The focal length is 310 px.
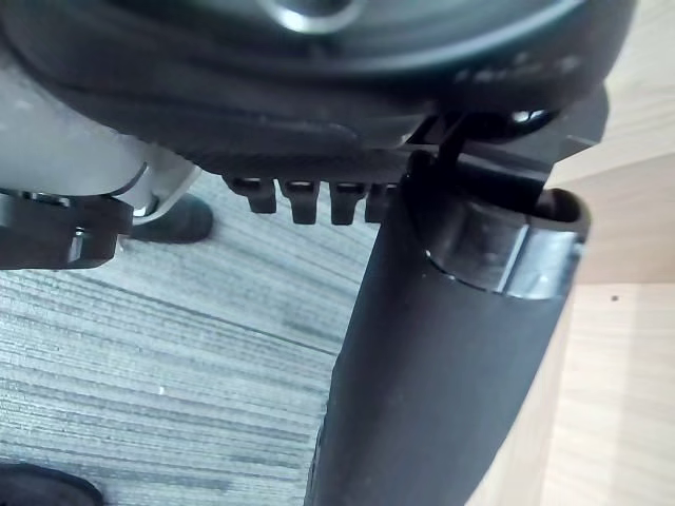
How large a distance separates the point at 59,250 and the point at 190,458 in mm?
410

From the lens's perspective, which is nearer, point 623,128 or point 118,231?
point 118,231

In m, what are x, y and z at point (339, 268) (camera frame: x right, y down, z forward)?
(-0.017, -0.001, 0.510)

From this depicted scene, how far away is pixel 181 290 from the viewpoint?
0.406 metres

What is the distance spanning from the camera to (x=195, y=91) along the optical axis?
0.143ft

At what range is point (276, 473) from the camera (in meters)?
0.448

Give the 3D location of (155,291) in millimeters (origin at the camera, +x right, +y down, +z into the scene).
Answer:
(-240, 28, 393)

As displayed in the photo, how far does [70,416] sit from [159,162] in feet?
1.311

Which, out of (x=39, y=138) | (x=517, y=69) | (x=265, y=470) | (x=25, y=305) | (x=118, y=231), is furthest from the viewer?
(x=265, y=470)

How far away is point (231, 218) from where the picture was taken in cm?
43.8

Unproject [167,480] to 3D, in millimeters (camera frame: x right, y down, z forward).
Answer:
(-223, 259, 387)

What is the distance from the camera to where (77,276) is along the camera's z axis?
0.359m

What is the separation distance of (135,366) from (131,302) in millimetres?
77

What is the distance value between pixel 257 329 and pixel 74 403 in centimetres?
21.1

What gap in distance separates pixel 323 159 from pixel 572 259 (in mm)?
59

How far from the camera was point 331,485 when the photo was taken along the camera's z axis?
67mm

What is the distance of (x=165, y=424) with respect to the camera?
389 mm

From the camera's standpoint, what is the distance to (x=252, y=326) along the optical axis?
0.443 m

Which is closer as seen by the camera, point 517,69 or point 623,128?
point 517,69

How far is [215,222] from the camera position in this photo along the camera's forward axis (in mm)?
429

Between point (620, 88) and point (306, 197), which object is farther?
point (620, 88)

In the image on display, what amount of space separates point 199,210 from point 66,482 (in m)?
0.334

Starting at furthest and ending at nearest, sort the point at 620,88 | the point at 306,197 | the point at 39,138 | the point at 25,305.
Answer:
the point at 25,305 > the point at 620,88 > the point at 306,197 > the point at 39,138
